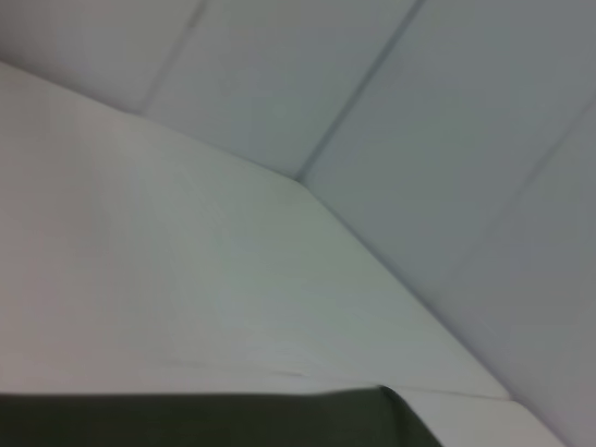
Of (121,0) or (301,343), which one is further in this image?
(121,0)

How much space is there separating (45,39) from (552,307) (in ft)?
2.529

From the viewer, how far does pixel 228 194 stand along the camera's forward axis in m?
0.927

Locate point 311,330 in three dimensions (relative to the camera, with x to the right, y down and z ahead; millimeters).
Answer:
(14, 112, 689)

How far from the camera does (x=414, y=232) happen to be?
110.5cm

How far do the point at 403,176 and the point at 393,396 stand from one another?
0.560 metres

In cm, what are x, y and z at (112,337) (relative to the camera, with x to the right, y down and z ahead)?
(-12.9, 8.0, 46.5)

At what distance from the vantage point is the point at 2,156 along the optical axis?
1.997 ft

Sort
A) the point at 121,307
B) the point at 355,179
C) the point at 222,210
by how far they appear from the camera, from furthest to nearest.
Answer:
1. the point at 355,179
2. the point at 222,210
3. the point at 121,307

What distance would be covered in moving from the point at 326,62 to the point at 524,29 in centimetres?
32.2

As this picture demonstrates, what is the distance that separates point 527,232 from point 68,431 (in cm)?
77.4

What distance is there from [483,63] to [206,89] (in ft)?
1.468

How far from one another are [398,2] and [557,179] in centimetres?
42.5

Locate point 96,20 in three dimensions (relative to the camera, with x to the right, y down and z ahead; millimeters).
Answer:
(-268, -271, 888)

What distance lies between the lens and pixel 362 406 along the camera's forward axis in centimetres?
59.9

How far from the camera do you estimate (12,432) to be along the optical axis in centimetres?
34.0

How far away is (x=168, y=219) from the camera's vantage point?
2.339 ft

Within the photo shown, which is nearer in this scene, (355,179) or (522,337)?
(522,337)

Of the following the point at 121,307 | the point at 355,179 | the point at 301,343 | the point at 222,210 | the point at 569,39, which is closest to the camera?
the point at 121,307

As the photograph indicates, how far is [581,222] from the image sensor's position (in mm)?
928

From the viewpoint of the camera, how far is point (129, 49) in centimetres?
93.5

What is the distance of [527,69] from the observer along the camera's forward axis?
3.377ft

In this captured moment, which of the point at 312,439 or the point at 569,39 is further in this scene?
the point at 569,39
